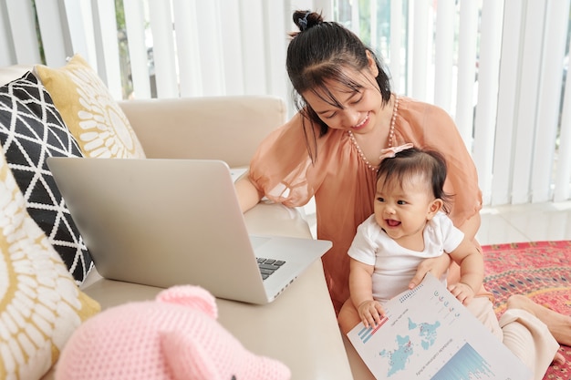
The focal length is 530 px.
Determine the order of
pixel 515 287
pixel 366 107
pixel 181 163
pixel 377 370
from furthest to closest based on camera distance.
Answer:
pixel 515 287, pixel 366 107, pixel 377 370, pixel 181 163

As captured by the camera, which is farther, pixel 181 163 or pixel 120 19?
pixel 120 19

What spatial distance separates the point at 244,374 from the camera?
0.49 metres

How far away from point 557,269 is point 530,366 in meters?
0.79

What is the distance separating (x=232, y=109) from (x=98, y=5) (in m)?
0.86

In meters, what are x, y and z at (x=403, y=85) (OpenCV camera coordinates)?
(0.51, -0.45, 2.27)

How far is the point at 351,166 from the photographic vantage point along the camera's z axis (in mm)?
1195

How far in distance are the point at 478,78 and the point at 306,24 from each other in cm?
140

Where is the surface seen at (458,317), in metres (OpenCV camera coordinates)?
(0.29, 0.21, 0.88)

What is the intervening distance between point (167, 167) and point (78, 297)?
0.77 ft

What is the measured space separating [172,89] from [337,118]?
1.26m

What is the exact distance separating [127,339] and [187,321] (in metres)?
0.05

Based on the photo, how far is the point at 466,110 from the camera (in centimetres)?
226

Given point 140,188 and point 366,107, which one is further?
point 366,107

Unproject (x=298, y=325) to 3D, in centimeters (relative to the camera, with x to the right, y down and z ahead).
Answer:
(2, 19, 74)

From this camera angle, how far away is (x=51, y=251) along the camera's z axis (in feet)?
2.52

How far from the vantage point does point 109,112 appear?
126 cm

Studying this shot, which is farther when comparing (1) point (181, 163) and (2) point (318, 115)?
(2) point (318, 115)

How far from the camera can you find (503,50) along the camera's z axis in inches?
87.0

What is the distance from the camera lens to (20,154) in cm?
87

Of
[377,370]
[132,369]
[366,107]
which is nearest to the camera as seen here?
[132,369]

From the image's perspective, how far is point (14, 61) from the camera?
1.96 m

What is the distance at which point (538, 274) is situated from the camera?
1.71 metres
